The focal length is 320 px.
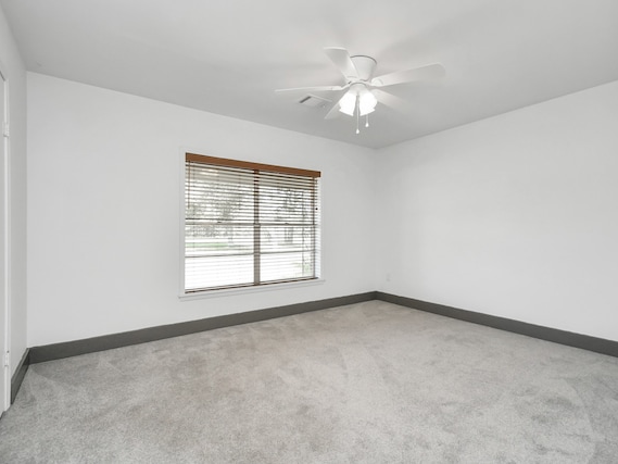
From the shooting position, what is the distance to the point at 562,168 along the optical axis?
3.39 metres

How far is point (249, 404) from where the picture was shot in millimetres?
2221

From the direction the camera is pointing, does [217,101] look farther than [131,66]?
Yes

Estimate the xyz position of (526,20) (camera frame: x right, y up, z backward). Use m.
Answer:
(1.48, 1.44, -2.15)

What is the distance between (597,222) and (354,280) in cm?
315

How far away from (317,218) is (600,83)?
3.49m

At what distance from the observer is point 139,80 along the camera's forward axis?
121 inches

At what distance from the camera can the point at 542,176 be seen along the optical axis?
11.6 ft

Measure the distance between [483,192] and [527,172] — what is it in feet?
1.79

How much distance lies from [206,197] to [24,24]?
2.07 metres

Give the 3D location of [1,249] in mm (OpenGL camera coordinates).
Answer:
(-1975, -112, -2100)

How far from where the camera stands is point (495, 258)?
156 inches

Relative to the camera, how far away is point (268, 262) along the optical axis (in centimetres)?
445

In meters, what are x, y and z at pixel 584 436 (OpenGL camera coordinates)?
(1.63, -1.20, -1.86)

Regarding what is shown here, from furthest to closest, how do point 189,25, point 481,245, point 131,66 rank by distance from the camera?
point 481,245 > point 131,66 > point 189,25

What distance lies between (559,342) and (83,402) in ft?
14.4

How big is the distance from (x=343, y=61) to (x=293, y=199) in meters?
2.64

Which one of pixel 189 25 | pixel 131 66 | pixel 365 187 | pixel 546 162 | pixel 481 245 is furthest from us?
pixel 365 187

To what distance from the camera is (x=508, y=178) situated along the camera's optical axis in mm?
3844

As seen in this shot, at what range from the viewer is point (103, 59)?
2.71 metres

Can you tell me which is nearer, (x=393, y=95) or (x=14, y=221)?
(x=14, y=221)

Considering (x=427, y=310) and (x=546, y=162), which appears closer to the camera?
(x=546, y=162)

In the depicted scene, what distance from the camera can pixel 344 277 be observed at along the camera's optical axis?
5157mm
